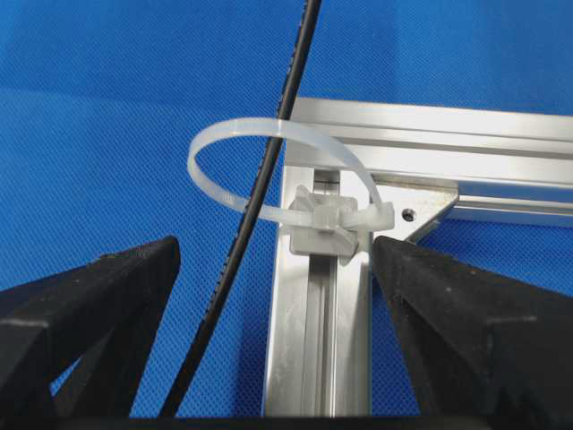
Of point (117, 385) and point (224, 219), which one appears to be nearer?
point (117, 385)

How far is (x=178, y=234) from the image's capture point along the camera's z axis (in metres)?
0.200

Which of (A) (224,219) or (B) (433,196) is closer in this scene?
(B) (433,196)

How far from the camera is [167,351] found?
0.598 ft

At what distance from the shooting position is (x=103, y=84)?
0.743 ft

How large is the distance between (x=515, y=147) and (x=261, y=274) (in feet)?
0.301

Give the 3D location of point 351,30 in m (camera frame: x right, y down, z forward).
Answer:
(0.029, -0.081, 0.244)

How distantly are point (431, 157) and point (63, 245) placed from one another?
0.125m

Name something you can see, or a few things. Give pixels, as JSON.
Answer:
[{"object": "long thin black wire", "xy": [260, 193]}]

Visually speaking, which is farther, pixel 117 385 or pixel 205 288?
pixel 205 288

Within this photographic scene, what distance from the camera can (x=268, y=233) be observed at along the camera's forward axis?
20.2 centimetres

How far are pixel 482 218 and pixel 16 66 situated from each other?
0.609 ft

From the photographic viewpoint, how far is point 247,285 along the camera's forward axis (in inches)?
7.60

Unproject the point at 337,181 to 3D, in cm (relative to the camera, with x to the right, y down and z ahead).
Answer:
(1.7, -1.3, 18.4)

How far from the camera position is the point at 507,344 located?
8.0cm

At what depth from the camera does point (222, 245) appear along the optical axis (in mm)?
200

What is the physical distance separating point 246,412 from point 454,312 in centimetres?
9.6

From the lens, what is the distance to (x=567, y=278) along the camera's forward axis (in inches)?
7.79
